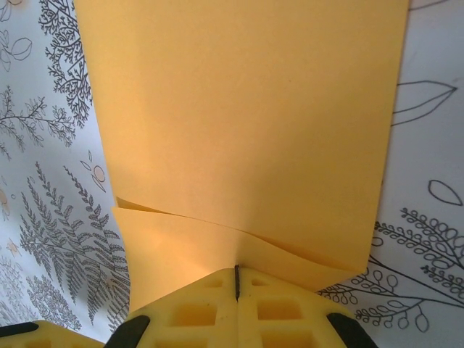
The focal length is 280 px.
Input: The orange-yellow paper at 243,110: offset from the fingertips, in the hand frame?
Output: To get to the orange-yellow paper at 243,110: 1 millimetre to the right, 55 millimetres up and 6 millimetres forward.
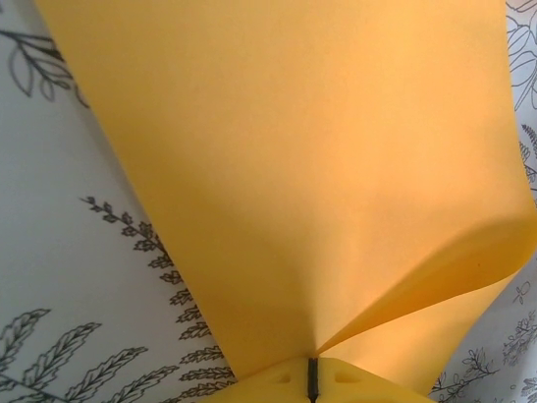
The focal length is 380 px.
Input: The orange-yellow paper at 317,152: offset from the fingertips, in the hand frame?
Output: To get to the orange-yellow paper: 1 millimetre to the right, 53 millimetres up and 7 millimetres forward.
